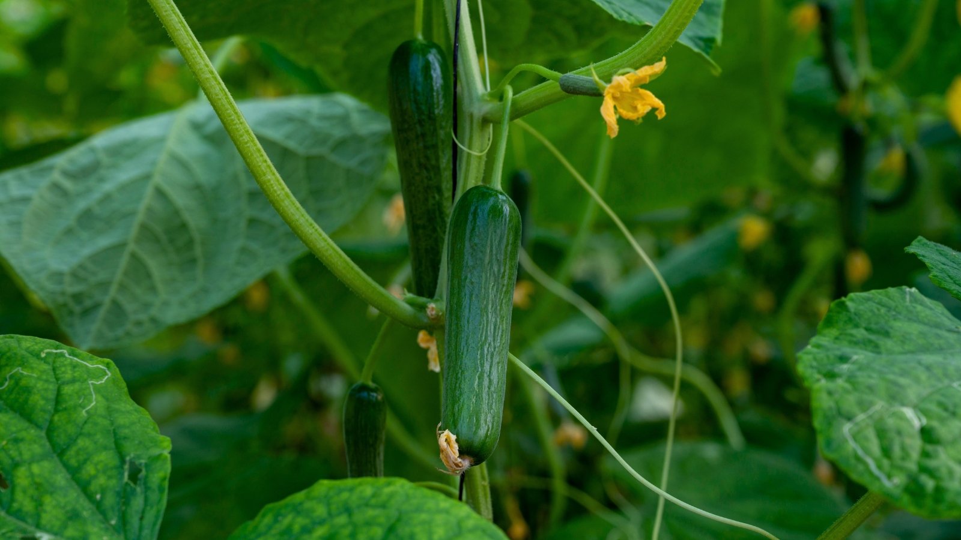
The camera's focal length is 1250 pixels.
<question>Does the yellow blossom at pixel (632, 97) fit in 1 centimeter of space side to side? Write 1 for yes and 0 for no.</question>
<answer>0</answer>
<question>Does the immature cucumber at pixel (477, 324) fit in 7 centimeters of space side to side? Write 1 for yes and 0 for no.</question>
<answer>1</answer>
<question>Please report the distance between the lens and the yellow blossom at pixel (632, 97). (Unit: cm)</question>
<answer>59.5 centimeters</answer>
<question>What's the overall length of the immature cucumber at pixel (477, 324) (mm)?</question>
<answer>135 millimeters</answer>
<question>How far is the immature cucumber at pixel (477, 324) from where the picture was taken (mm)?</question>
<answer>595 millimeters</answer>
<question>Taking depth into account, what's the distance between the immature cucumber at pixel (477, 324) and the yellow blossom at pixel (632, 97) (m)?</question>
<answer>0.131 meters</answer>
